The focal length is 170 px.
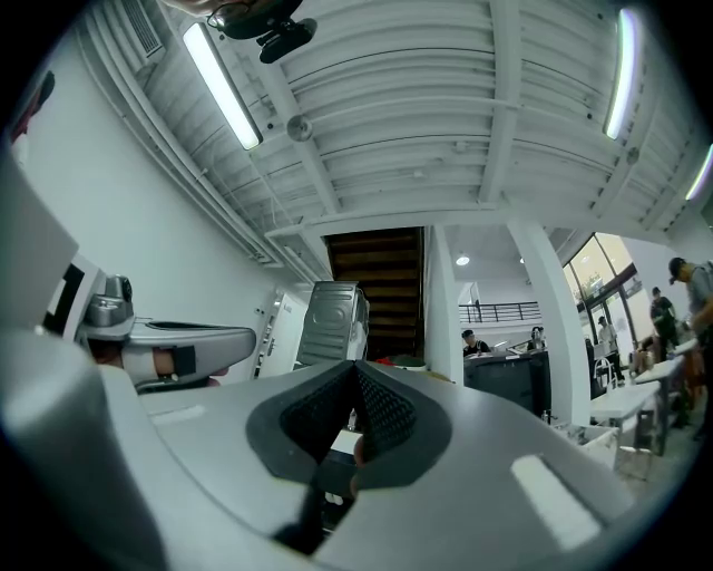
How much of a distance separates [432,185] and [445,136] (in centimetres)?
50.1

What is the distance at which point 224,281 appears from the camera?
1983 mm

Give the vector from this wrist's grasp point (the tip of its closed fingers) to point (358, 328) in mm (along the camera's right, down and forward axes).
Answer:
(11, 397, 1404)

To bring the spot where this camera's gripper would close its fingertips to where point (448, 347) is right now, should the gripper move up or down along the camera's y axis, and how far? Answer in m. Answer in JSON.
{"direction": "down", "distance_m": 0.450}

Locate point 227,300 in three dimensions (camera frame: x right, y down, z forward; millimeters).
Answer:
(-1824, 295, 2011)

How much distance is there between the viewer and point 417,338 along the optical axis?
2607 millimetres

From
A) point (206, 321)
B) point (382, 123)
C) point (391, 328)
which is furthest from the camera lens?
point (391, 328)

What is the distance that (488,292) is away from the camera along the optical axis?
18.174ft

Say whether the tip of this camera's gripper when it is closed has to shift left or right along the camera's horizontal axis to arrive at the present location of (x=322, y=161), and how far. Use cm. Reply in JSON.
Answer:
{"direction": "left", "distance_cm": 33.0}

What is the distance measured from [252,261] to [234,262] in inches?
13.05

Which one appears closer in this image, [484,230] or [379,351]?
[379,351]

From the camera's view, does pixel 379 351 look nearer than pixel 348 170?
No

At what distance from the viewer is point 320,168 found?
4.516 feet

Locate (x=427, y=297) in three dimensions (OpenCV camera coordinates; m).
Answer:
(1.000, 0.254, 2.308)

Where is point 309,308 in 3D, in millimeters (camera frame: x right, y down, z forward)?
(-467, 277, 1569)

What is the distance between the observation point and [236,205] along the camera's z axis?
1.900 metres

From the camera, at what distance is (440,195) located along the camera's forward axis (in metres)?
1.568

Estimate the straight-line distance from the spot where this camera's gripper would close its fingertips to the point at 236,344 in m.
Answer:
0.087

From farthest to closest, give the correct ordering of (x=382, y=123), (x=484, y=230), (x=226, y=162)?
(x=484, y=230) > (x=226, y=162) > (x=382, y=123)

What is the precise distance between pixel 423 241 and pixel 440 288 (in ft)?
2.863

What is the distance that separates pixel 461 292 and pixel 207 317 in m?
7.308

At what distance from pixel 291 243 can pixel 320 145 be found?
4.976 ft

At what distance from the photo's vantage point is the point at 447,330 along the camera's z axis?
118.3 cm

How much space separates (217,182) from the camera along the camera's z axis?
157.0 cm

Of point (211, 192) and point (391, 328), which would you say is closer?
point (211, 192)

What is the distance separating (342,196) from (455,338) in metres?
1.735

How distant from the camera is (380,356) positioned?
2.747 m
